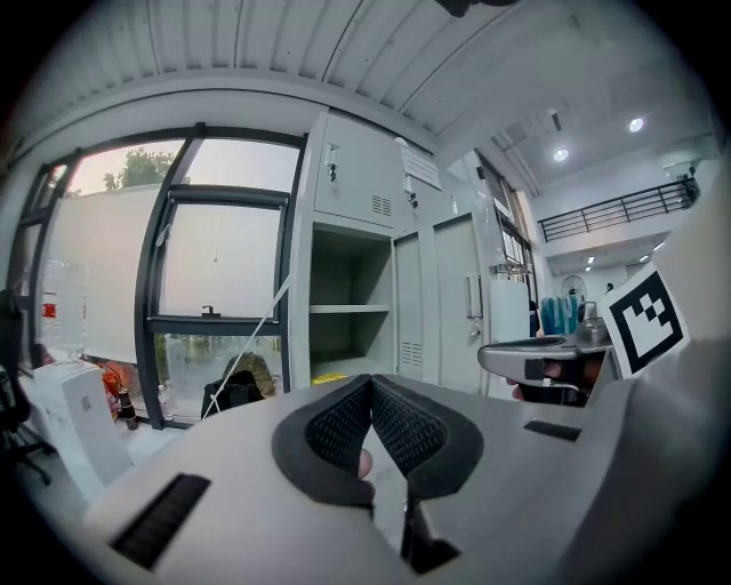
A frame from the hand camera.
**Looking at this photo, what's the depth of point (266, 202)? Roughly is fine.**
about 0.97 m

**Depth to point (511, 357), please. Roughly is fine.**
about 0.12 m

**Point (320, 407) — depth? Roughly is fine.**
about 0.07 m

